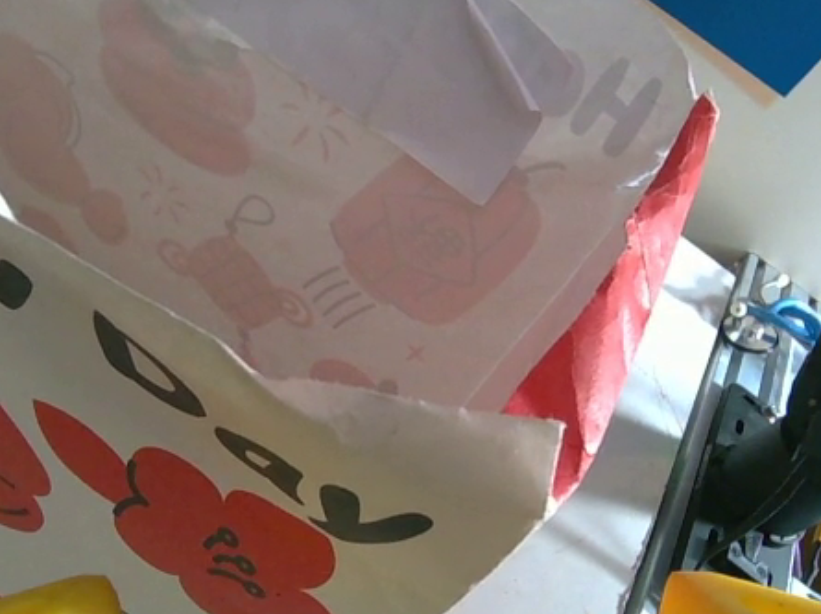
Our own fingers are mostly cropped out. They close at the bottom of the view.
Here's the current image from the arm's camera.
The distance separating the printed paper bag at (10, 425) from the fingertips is 66mm.
